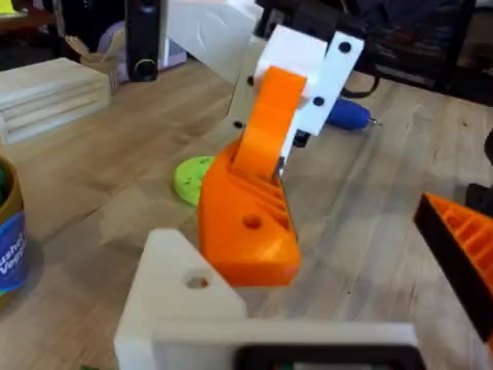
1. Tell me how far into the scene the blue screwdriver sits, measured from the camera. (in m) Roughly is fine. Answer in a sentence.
The photo places the blue screwdriver at a depth of 0.63 m.
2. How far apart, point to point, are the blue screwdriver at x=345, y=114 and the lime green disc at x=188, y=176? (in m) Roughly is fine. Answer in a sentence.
The blue screwdriver at x=345, y=114 and the lime green disc at x=188, y=176 sit about 0.32 m from each other.
